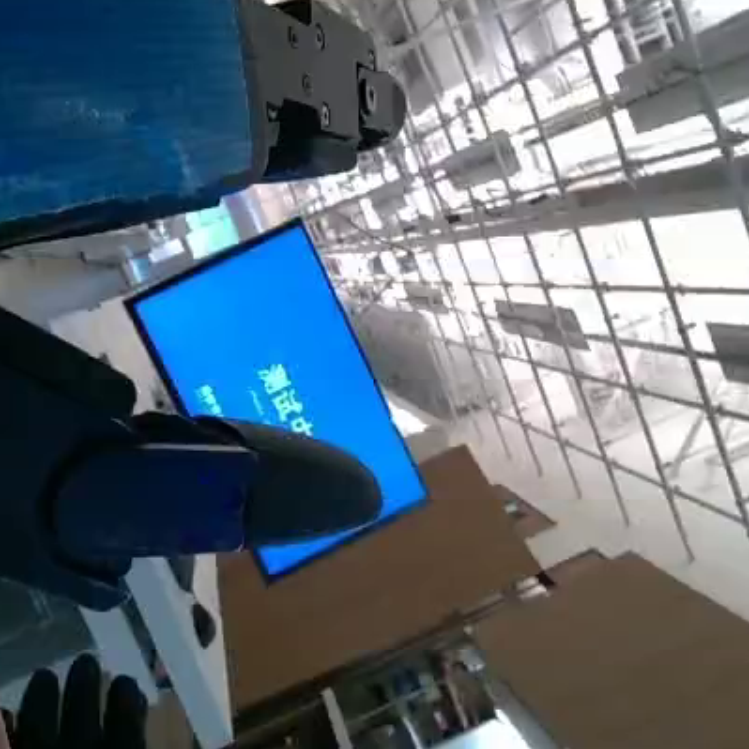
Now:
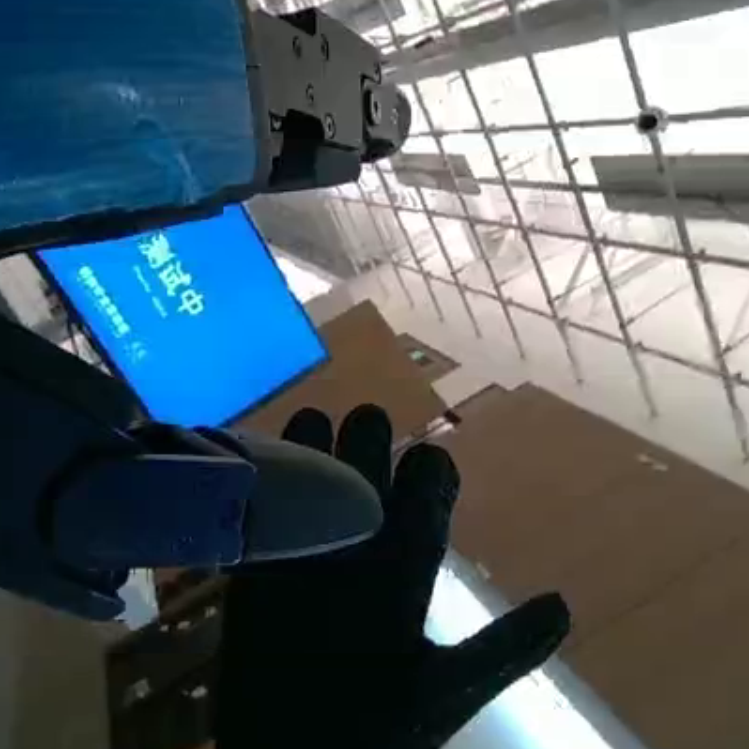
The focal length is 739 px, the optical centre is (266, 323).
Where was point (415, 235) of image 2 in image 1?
[517, 384]
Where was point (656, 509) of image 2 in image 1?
out of view
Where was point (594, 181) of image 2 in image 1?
[710, 348]
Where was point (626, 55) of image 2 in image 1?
[747, 227]
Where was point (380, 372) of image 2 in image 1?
[471, 521]
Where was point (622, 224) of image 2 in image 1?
[740, 395]
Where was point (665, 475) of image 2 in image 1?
out of view
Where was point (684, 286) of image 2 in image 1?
out of view
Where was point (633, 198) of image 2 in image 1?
out of view
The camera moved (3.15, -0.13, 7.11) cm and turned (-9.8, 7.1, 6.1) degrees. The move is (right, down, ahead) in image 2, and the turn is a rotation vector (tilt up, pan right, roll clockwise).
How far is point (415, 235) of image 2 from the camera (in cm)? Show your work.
Match in image 1: (517, 384)
Lens distortion: small
With the camera's turn undone = (517, 384) rotated by (9.8, -7.1, -6.1) degrees = (417, 236)
Disparity in x = 417 - 415 = 2 px, too small to triangulate
Depth ≈ 524.7 cm
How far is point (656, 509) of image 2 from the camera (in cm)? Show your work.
Match in image 1: out of view, so can't triangulate
Depth ≈ 255.8 cm
